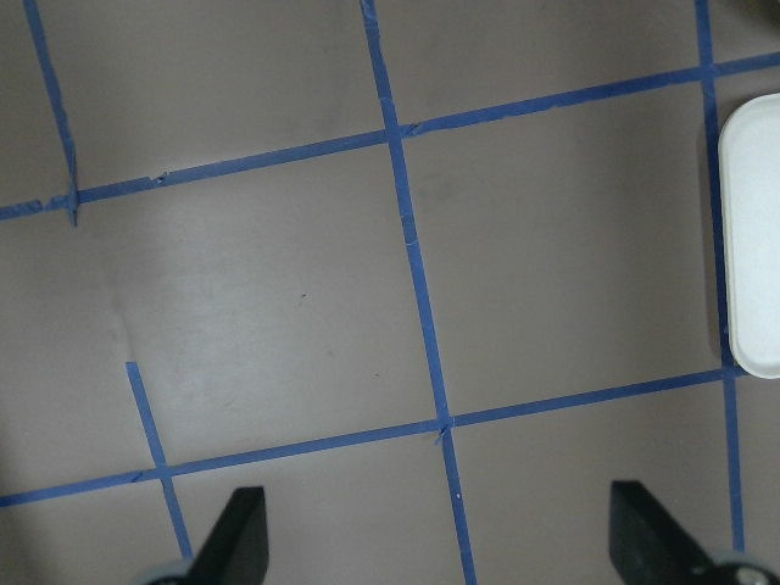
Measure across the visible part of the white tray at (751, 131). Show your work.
Real size ≈ 21.1 cm
Edges: (749, 101), (749, 371)
Apparent size = 371 − 101 = 270 px
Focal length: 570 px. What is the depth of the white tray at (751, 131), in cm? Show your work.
Depth = focal length × real size ÷ apparent size = 570 × 21.1 ÷ 270 = 44.5 cm
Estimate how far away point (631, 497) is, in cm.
13.3
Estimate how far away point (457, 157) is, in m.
0.43
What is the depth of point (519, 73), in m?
0.42
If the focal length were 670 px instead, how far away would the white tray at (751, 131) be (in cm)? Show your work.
Depth = focal length × real size ÷ apparent size = 670 × 21.1 ÷ 270 = 52.4 cm
